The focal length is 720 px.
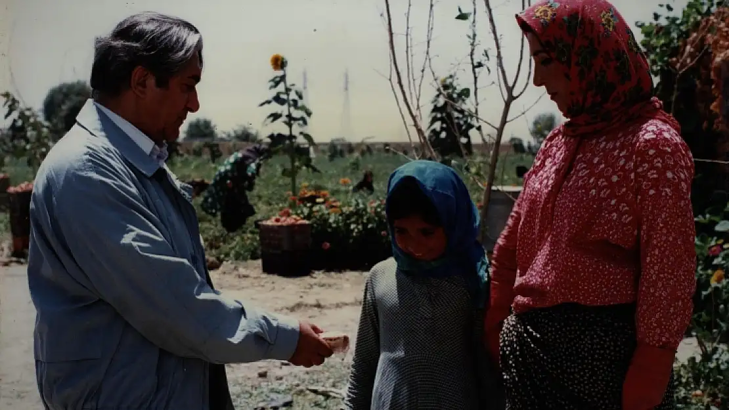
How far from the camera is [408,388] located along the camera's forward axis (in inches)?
81.0

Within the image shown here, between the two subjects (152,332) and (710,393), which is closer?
(152,332)

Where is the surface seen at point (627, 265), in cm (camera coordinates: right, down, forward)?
(59, 14, 162)

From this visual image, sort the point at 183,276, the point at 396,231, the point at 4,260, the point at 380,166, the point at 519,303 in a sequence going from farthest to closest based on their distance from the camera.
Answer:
the point at 380,166
the point at 4,260
the point at 396,231
the point at 519,303
the point at 183,276

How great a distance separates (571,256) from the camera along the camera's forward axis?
1643 millimetres

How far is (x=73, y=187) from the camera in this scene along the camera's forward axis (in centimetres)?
139

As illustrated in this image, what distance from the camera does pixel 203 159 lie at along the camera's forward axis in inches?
697

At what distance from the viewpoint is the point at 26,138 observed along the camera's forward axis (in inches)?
333

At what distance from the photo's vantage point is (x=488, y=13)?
106 inches

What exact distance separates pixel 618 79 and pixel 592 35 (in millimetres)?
122

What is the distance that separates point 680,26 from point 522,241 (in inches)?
129

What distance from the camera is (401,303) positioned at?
2.12m

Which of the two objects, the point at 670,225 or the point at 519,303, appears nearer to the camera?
the point at 670,225

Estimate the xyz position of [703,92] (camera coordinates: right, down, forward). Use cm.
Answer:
(204, -68, 432)

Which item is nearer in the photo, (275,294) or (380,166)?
(275,294)

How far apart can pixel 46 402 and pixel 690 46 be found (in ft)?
13.1

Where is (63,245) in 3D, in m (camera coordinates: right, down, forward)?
(-0.60, 0.08, 1.43)

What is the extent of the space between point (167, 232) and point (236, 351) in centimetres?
29

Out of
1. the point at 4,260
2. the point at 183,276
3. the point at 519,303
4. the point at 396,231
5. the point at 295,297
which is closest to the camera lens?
the point at 183,276

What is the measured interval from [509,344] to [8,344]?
3.87 metres

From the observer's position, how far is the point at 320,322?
525 centimetres

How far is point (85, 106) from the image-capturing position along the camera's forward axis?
1.57 m

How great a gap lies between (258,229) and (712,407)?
623cm
